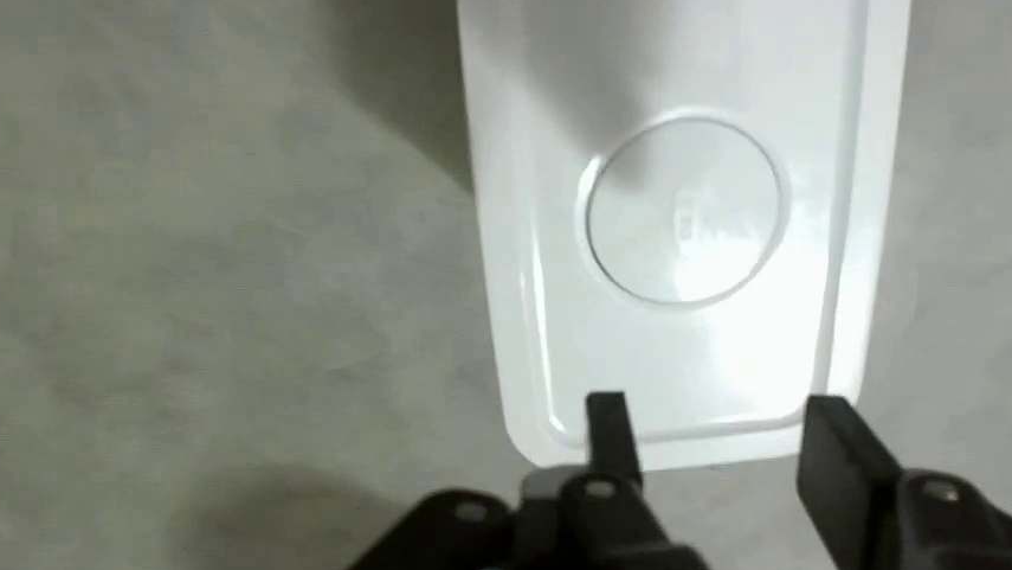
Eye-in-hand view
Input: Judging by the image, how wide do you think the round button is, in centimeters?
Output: 5.2
